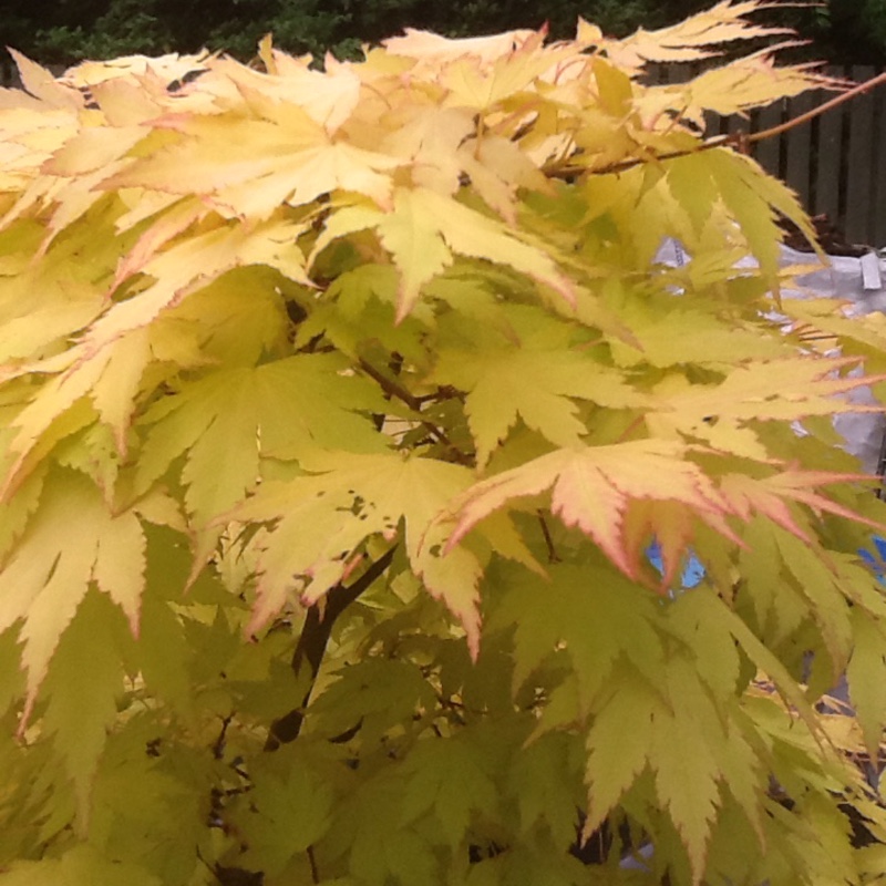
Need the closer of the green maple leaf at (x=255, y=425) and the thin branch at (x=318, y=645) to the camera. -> green maple leaf
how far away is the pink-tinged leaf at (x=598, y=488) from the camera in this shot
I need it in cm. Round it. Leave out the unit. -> 40
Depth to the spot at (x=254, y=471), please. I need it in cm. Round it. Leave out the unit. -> 43
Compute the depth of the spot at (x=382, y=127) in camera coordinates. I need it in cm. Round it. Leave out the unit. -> 46
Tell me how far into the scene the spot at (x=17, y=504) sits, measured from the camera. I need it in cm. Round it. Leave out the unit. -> 44
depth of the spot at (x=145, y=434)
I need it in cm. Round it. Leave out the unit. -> 45
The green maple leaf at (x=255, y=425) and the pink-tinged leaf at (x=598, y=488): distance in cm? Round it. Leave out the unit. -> 11
